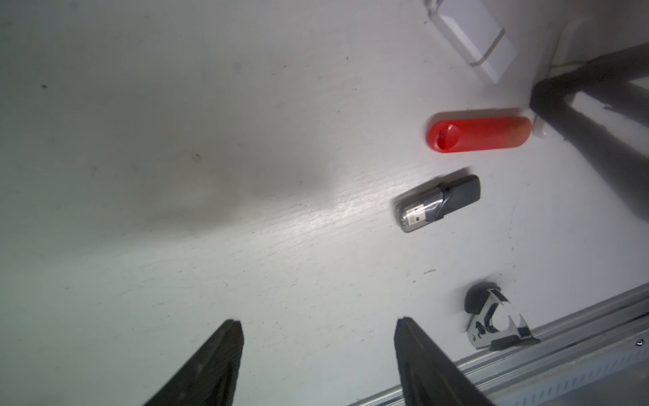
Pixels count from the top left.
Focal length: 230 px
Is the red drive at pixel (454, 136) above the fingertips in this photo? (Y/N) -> Y
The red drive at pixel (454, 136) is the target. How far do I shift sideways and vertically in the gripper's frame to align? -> 7.4 cm to the right, 6.1 cm up
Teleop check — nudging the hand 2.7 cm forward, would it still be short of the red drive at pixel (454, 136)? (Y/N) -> Y
